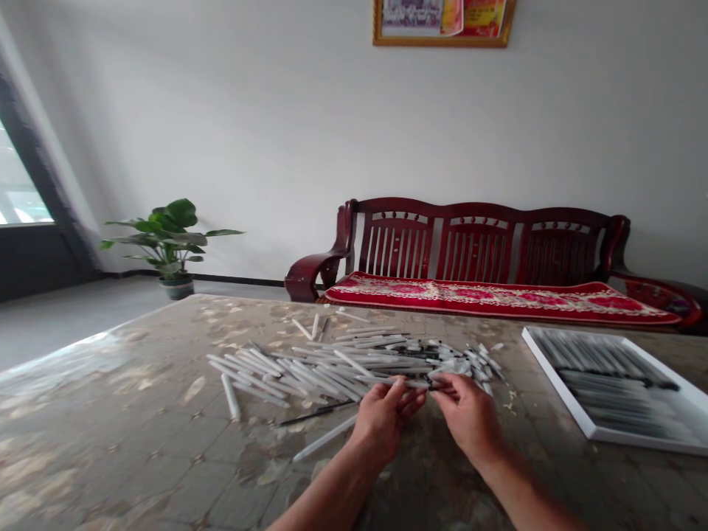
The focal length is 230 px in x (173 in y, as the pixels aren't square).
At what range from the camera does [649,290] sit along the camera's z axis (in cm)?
87.1

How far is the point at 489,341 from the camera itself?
53.4 cm

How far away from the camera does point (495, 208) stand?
1.285 metres

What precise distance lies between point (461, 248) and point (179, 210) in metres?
1.791

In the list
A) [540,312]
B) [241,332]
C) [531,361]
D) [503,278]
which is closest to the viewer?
[531,361]

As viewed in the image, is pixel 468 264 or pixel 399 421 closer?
pixel 399 421

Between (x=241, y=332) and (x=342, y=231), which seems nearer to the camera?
(x=241, y=332)

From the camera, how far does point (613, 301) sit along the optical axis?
3.218 feet

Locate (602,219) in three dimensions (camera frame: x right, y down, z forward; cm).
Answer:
(146.4, -36.3, 108.5)

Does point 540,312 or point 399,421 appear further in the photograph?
point 540,312

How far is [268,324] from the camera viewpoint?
26.87 inches

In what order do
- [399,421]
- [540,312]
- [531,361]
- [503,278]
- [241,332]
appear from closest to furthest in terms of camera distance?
1. [399,421]
2. [531,361]
3. [241,332]
4. [540,312]
5. [503,278]

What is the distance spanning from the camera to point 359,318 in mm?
685

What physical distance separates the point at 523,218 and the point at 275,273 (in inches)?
70.99

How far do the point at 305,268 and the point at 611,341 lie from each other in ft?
3.471

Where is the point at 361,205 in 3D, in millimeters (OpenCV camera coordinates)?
(53, -503, 1476)

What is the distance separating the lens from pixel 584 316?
0.818 meters

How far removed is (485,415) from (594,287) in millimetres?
1530

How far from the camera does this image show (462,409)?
28.9cm

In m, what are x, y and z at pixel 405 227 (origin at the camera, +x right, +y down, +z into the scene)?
(0.323, -0.319, 1.418)

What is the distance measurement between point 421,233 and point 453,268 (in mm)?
353

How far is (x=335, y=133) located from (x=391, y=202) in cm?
64.2

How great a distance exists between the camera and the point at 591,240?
1140mm
